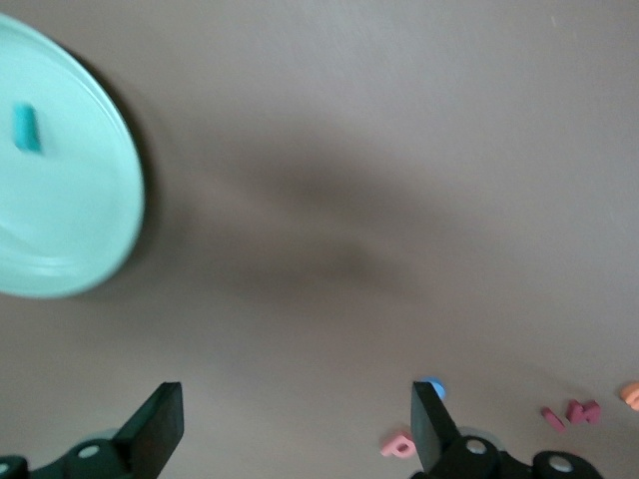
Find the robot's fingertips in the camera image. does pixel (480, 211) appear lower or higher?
Pixel (480, 211) is higher in the camera image.
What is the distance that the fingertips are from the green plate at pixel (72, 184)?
9.7 in away.
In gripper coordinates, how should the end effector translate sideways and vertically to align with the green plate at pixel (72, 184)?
Go 7.1 in to the left and 3.8 in up.
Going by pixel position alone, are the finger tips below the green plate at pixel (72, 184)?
Yes.
